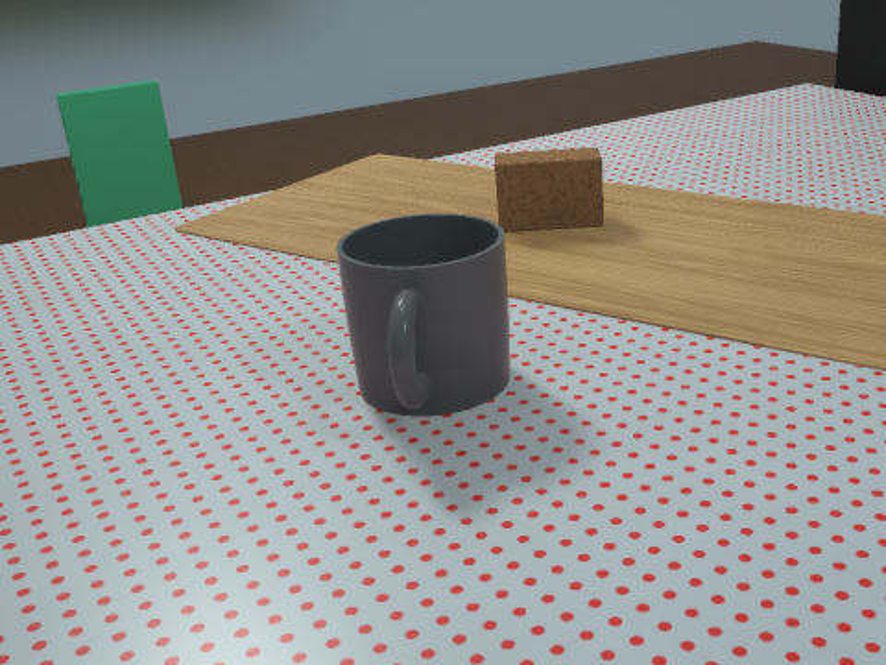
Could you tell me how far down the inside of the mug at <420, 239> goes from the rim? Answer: 0.06 metres
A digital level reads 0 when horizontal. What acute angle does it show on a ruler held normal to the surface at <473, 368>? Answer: 3 degrees
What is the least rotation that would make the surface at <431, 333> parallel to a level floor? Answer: 89 degrees
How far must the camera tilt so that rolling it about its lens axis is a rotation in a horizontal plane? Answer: 66 degrees
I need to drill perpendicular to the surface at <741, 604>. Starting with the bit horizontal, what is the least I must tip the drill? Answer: 90 degrees
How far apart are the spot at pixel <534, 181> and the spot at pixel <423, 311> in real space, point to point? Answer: 0.25 metres
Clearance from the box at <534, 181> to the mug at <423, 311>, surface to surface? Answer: 0.17 metres
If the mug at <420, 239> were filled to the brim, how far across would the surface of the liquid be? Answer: 0.07 metres
